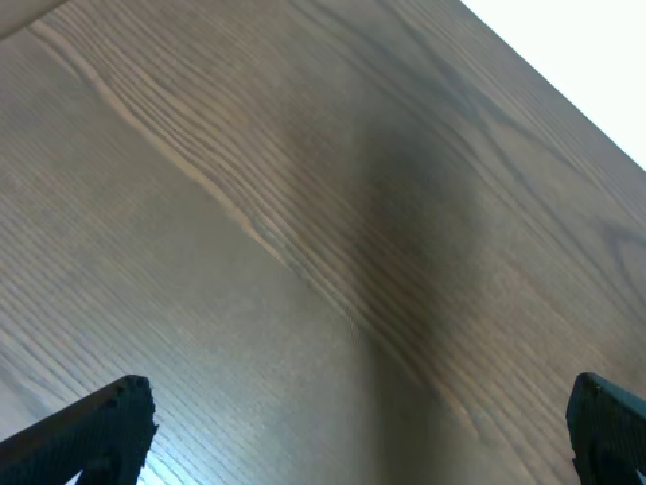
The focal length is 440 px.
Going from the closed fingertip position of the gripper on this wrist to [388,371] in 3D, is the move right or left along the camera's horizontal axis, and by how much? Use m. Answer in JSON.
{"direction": "right", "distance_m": 0.049}

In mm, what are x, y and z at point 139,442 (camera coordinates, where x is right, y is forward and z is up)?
(-38, 93, -42)

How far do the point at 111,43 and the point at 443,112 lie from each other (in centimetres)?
31.1

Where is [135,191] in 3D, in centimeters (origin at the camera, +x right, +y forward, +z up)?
(-15.0, 36.1, 4.1)

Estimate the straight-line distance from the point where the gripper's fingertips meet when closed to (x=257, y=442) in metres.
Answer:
0.269

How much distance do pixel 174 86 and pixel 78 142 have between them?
3.56 inches

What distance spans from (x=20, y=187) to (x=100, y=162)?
0.191 feet

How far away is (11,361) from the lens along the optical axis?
1.040 ft

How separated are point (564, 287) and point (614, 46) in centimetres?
23.8

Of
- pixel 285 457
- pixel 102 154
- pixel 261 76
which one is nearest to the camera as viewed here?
pixel 285 457

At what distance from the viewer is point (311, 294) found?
36.6cm

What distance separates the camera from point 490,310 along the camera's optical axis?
15.40 inches

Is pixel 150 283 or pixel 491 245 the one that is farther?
pixel 491 245

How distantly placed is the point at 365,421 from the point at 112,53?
0.376 metres

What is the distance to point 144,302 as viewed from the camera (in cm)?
34.1

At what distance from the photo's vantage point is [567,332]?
15.74 inches

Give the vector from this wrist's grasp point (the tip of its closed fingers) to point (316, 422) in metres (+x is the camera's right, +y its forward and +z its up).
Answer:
(-0.010, 0.247, -0.107)

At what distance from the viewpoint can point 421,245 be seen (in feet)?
1.295

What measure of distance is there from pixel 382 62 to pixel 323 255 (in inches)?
8.26

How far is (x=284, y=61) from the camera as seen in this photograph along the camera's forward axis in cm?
41.6

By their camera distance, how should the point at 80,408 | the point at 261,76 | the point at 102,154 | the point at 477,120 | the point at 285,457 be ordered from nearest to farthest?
the point at 80,408
the point at 285,457
the point at 102,154
the point at 261,76
the point at 477,120

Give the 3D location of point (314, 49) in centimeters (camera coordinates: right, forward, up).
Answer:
(-0.8, 42.6, 18.8)

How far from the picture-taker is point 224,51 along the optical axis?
0.407m

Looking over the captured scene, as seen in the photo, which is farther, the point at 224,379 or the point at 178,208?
the point at 178,208

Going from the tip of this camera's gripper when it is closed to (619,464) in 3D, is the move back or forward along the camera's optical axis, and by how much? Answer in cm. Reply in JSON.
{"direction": "back", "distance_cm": 1.9}

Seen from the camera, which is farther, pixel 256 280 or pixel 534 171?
pixel 534 171

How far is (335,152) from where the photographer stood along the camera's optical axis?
0.402 metres
